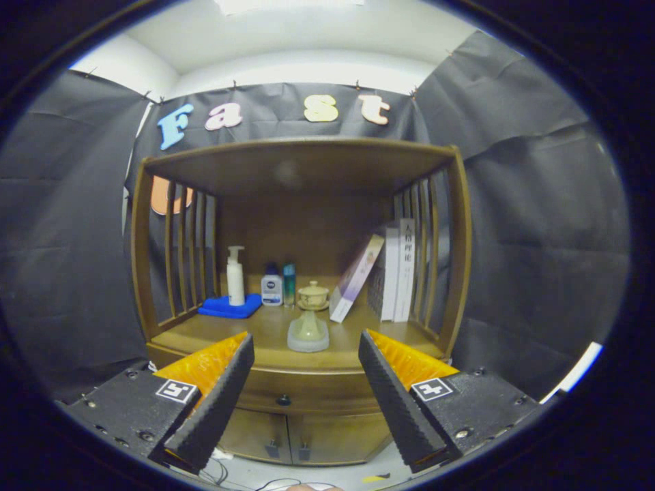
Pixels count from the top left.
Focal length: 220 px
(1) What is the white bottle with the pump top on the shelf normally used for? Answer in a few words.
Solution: Dispensing liquid, such as soap or lotion
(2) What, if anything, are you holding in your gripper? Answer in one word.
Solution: Nothing
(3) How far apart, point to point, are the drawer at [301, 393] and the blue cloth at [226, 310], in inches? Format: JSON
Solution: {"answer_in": 12.3}
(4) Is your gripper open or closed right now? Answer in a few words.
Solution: It is open
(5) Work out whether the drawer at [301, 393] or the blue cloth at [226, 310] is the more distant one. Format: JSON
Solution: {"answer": "blue cloth"}
